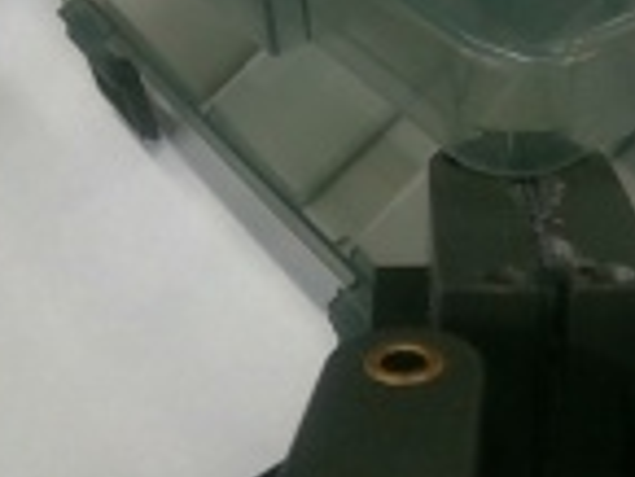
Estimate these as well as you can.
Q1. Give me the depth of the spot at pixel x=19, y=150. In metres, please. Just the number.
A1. 0.277

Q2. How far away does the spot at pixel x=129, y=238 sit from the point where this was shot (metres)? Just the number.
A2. 0.243

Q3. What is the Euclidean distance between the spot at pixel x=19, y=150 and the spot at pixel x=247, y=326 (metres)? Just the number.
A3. 0.101

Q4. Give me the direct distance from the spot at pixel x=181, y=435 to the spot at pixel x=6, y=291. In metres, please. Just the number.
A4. 0.072

